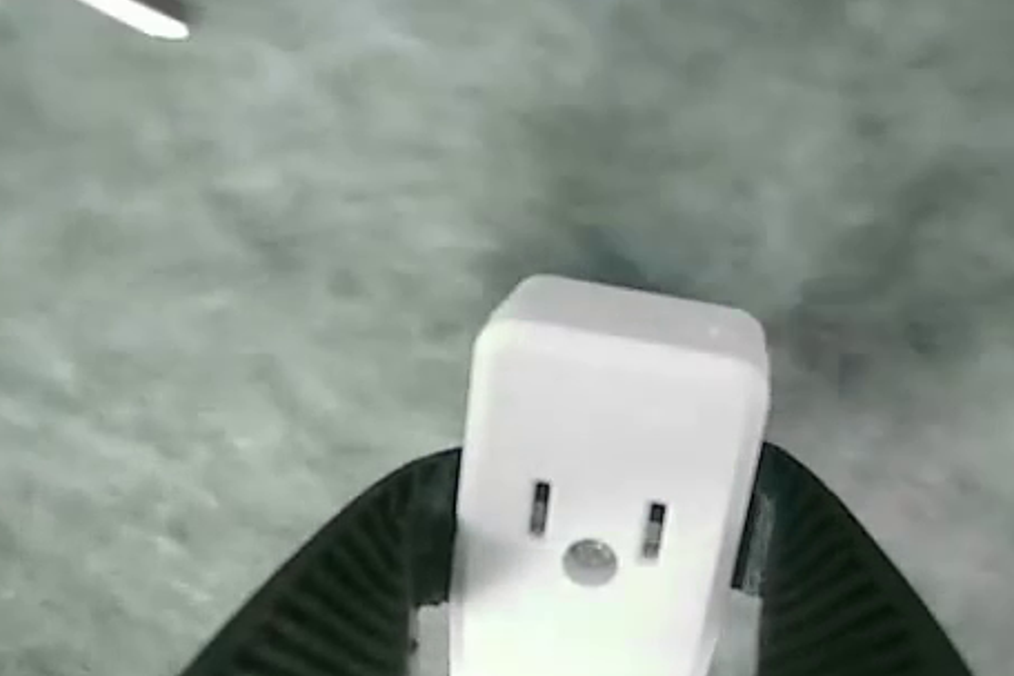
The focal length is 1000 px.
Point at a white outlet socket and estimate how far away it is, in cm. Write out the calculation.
Pixel: (608, 530)
Edge pixels: (456, 507), (734, 557)
Size in pixels = sqrt((734 - 456)^2 + (557 - 507)^2) = 282 px
Real size: about 3.1 cm
Depth = focal length * real size / size in pixels = 1000 * 3.1 / 282 = 11.0 cm
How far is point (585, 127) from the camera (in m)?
0.111
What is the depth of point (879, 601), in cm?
9.7
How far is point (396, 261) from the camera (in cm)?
12.0
